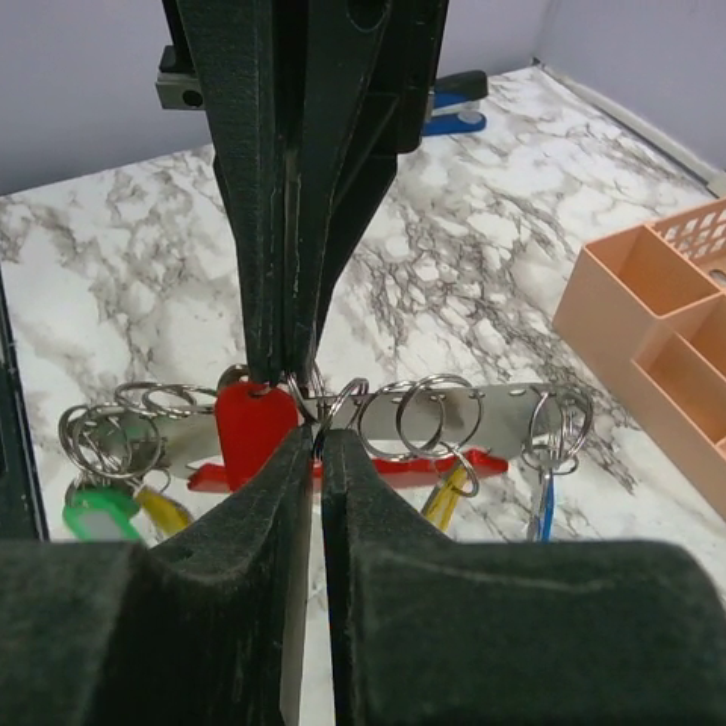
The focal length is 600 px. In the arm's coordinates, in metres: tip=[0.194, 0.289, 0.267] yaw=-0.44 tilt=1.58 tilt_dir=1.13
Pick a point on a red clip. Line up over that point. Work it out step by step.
Red clip: pixel (256, 415)
Spot straight below the gripper: (324, 678)
Offset right in the image ≈ -0.016 m
Offset up in the image ≈ 0.006 m
Image right, in the arm's axes = (cos(yaw), sin(yaw)) = (cos(-0.44), sin(-0.44)) = (0.905, -0.426)
Image up, in the arm's axes = (-sin(yaw), cos(yaw)) = (0.426, 0.905)
Move = offset right * image right + offset up * image up = -0.016 * (0.905, -0.426) + 0.006 * (0.426, 0.905) = (-0.012, 0.012) m
Goal = tip + move = (0.194, 0.289) + (-0.012, 0.012) = (0.182, 0.301) m
Distance to move = sqrt((-0.012)^2 + 0.012^2) = 0.017 m
Lined up already (within 0.02 m)? 0.017 < 0.02, so yes
